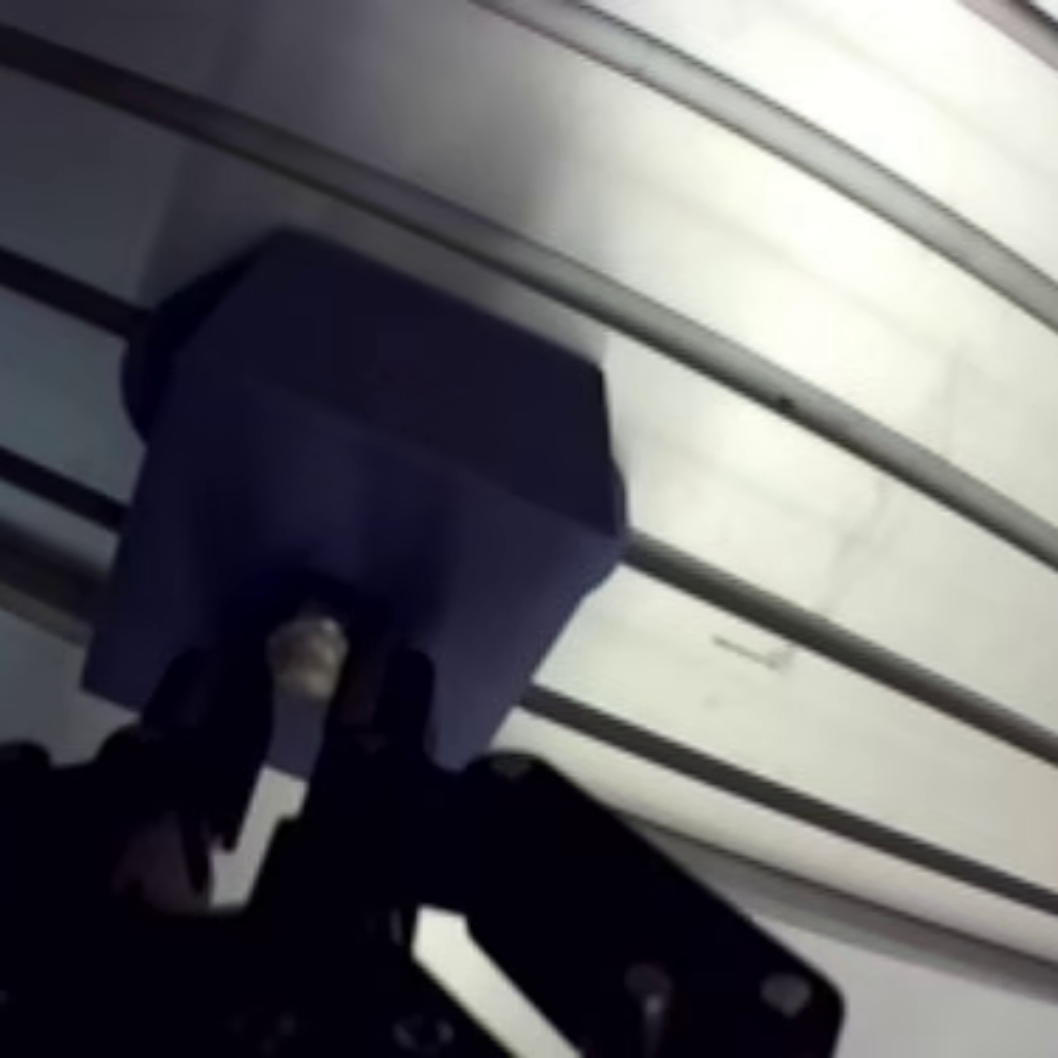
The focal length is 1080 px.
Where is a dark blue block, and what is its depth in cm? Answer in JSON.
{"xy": [378, 431], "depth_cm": 16.3}
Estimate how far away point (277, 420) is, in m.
0.162
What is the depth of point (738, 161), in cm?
20.6
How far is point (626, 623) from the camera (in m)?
0.261
